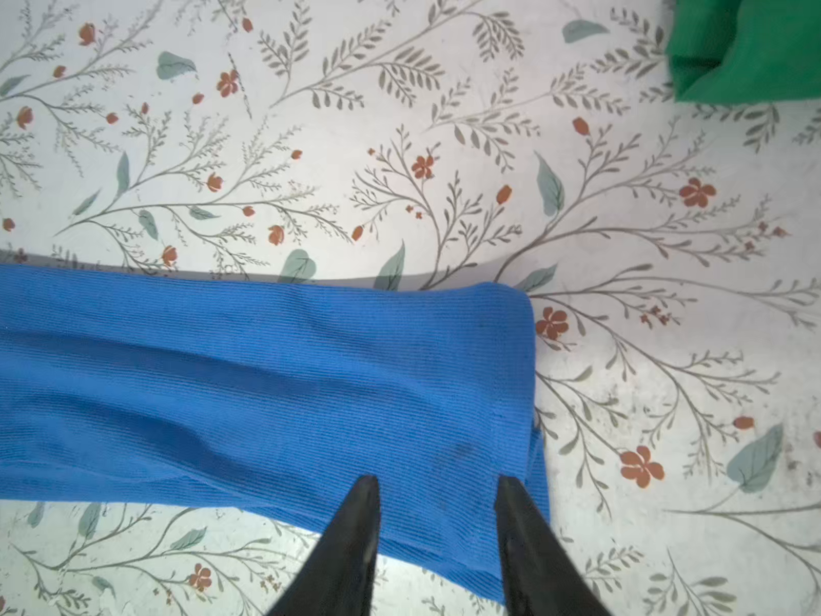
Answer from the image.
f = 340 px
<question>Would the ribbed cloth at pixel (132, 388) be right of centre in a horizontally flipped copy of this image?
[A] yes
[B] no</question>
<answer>A</answer>
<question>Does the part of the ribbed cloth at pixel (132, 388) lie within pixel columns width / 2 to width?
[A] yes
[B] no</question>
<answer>B</answer>
